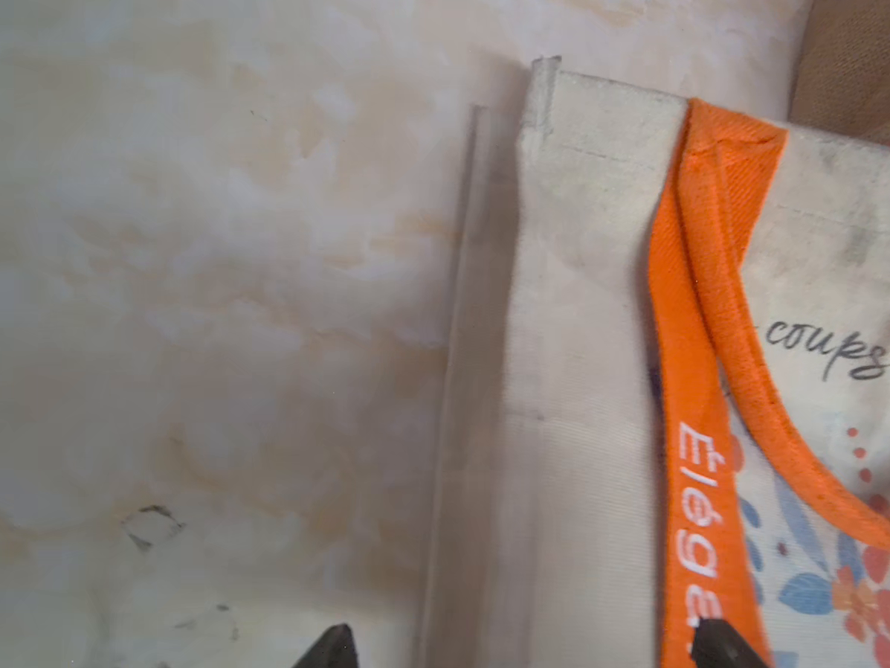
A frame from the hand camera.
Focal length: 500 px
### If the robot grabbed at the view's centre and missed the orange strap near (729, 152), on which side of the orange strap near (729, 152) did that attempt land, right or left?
left

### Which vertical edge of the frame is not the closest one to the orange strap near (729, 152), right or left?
left

